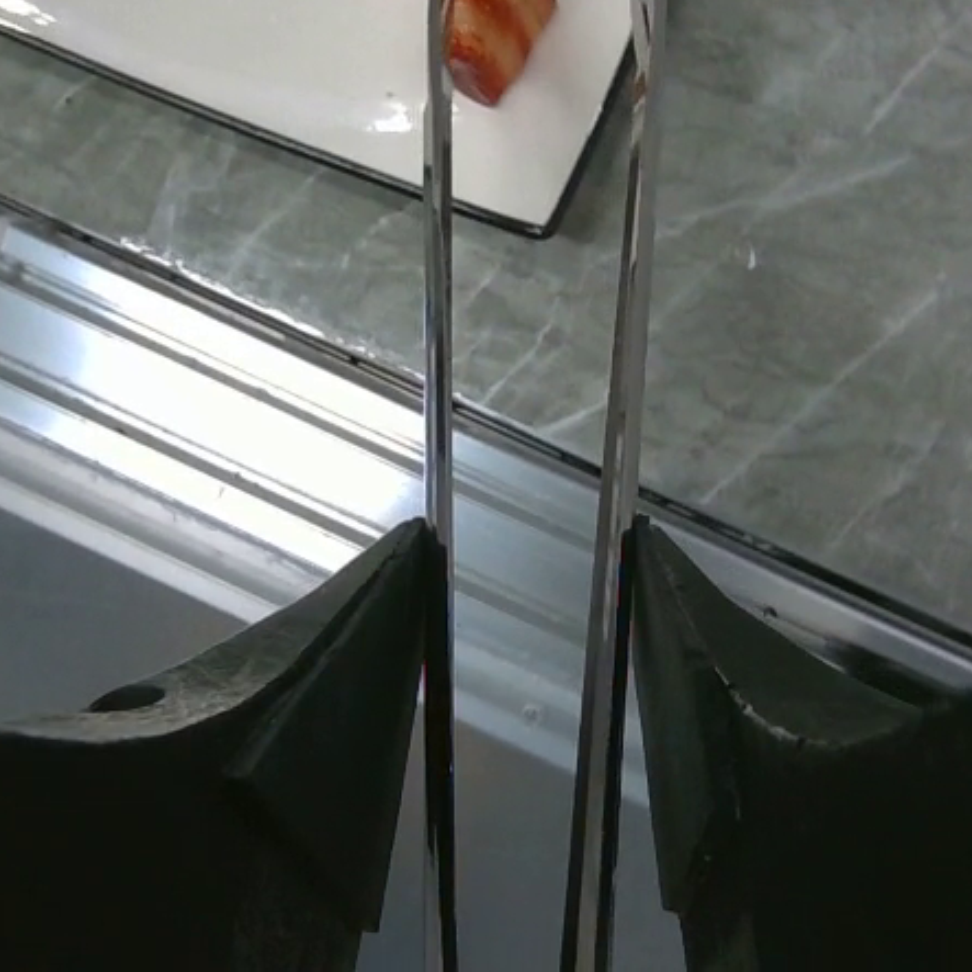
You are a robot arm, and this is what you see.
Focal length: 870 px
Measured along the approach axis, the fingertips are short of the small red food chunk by 14.5 cm.
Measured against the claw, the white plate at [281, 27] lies left.
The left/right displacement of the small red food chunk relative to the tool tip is 0.9 cm left.
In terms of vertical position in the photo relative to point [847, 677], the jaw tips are further up.
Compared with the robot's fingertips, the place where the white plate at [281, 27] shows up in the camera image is higher.
